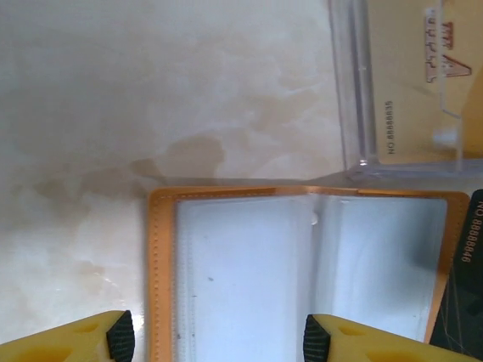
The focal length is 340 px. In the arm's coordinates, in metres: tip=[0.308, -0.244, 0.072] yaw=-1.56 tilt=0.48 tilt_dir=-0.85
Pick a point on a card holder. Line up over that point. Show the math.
Card holder: pixel (245, 261)
Spot straight below the gripper: (171, 268)
Offset right in the picture ≈ 0.031 m
Offset up in the picture ≈ 0.002 m
Picture right, in the arm's axes = (cos(yaw), sin(yaw)) = (cos(-1.56), sin(-1.56)) = (0.011, -1.000)
Picture up, in the arm's axes = (-sin(yaw), cos(yaw)) = (1.000, 0.011)
Move = offset right * picture right + offset up * picture up = 0.031 * (0.011, -1.000) + 0.002 * (1.000, 0.011) = (0.002, -0.031) m
Goal = tip + move = (0.308, -0.244) + (0.002, -0.031) = (0.310, -0.275) m
Distance to move = sqrt(0.002^2 + (-0.031)^2) = 0.031 m
Already lined up (within 0.02 m)? 0.031 >= 0.02, so no
